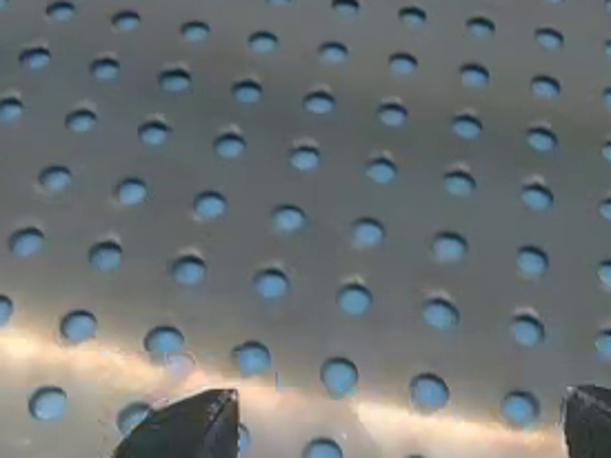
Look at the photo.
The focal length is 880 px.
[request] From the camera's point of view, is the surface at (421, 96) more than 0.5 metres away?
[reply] no
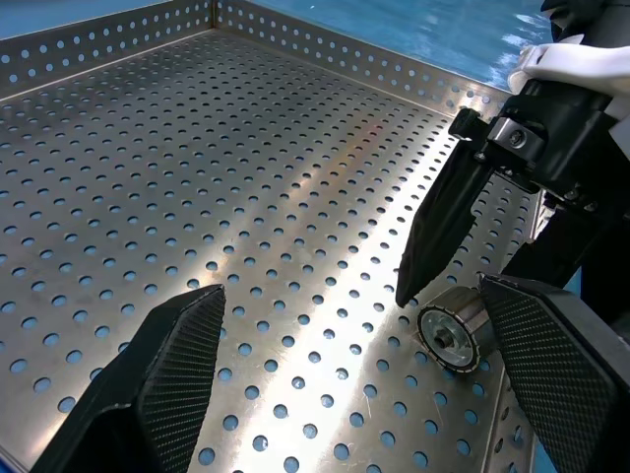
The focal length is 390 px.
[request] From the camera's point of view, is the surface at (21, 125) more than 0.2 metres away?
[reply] yes
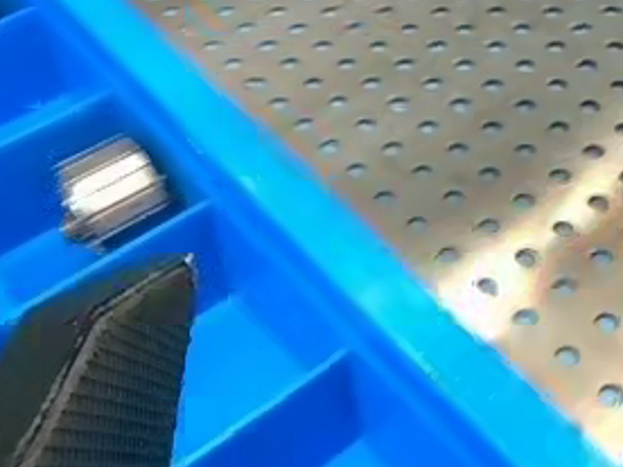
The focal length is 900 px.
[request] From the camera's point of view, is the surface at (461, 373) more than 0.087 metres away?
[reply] yes
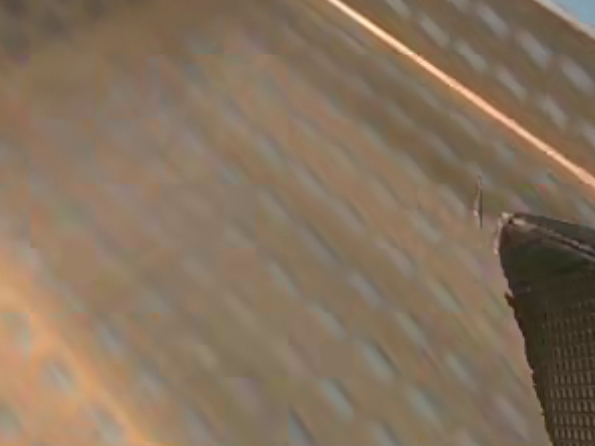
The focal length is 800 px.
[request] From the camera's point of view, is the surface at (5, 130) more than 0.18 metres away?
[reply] yes
